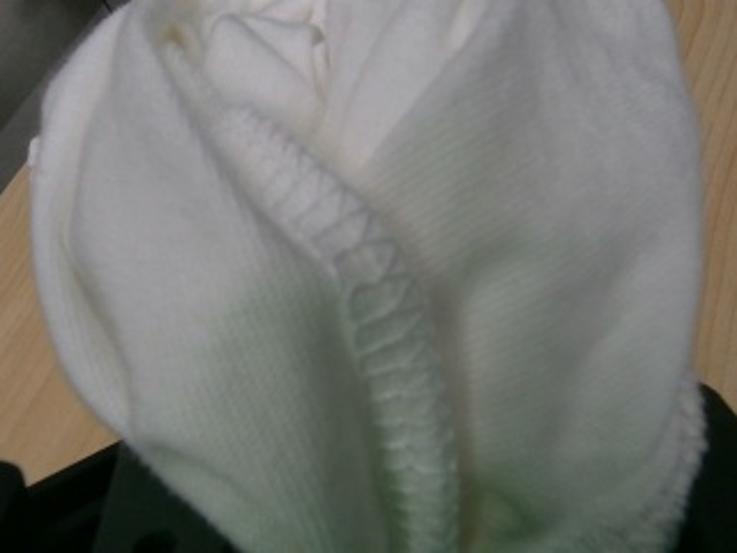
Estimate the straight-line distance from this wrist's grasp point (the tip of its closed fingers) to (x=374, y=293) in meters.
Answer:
0.06

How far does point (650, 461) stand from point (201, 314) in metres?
0.06

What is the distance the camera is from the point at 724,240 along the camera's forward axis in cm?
20.5

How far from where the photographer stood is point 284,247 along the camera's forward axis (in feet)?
0.17

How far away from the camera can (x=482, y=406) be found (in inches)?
2.41

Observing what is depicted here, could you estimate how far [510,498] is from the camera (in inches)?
2.49

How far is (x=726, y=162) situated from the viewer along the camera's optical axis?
0.711 ft

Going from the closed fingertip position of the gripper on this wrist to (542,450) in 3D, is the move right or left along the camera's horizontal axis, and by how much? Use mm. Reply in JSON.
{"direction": "right", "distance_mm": 18}

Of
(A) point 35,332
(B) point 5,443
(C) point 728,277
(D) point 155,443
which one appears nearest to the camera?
(D) point 155,443

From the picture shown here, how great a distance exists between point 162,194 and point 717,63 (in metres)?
0.27

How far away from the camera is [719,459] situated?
2.58 inches

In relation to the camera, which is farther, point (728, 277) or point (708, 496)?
point (728, 277)

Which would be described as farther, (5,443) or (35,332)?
(35,332)

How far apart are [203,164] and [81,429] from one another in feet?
0.78

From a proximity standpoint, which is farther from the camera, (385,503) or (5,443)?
(5,443)

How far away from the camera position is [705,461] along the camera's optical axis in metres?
0.07

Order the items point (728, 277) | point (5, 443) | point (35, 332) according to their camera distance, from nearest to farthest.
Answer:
point (728, 277) < point (5, 443) < point (35, 332)

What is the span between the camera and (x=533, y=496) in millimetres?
63

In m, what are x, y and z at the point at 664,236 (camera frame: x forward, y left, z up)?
(0.064, -0.037, 0.005)

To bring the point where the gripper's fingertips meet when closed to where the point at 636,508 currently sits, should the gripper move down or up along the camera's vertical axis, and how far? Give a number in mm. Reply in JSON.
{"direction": "down", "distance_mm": 20}

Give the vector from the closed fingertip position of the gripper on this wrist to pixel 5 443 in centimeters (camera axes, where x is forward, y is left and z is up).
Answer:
(13.1, 19.0, -7.8)

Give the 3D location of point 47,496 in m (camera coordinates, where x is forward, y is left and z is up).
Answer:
(0.065, 0.044, -0.030)

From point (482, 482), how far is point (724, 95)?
0.24 metres

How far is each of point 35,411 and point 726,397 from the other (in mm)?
307

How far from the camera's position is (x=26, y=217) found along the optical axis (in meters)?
0.30

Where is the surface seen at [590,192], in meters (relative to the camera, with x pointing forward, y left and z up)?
(0.062, -0.027, 0.010)
